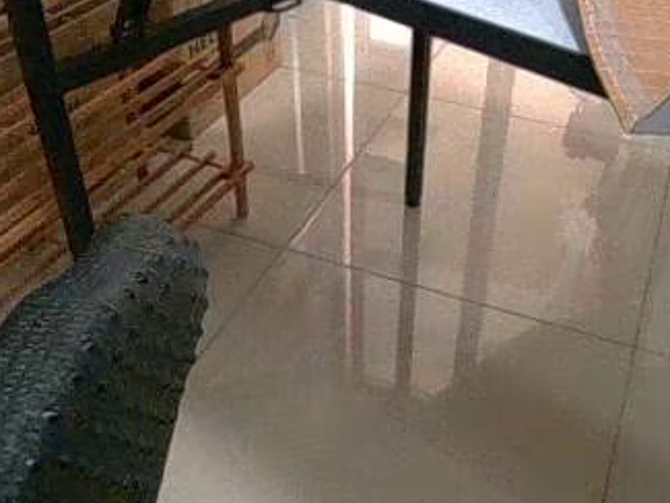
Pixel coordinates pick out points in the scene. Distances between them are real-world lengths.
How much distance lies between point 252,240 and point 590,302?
1.588 ft

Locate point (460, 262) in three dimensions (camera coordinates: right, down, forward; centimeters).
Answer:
(17.6, 1.5, 116.0)

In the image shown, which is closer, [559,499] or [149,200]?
[559,499]

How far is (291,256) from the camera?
119.3cm

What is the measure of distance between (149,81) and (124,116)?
83mm

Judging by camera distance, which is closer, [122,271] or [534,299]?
[122,271]

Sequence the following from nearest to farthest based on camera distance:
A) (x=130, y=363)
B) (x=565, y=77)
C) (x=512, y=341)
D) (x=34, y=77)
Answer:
(x=130, y=363) < (x=565, y=77) < (x=34, y=77) < (x=512, y=341)

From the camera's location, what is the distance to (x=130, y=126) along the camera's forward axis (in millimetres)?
1073

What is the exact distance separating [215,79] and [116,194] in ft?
0.673

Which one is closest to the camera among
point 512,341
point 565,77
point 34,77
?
point 565,77

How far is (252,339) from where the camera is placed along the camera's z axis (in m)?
1.084

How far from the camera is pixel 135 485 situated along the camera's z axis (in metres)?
0.080

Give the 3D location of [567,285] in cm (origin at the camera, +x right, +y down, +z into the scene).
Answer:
(31.6, 4.6, 111.5)

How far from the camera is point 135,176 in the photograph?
1.175 metres

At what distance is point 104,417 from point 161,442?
0.013 m

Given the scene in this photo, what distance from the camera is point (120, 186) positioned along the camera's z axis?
1139 mm

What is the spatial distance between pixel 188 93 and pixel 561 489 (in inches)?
26.60

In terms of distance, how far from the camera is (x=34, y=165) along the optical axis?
94.5 centimetres

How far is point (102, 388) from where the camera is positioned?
0.073 meters

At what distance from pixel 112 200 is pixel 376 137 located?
1.498 ft

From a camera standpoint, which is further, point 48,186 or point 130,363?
point 48,186

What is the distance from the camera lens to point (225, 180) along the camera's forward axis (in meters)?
1.206

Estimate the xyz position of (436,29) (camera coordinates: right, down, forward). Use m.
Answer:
(0.044, -0.097, 0.356)
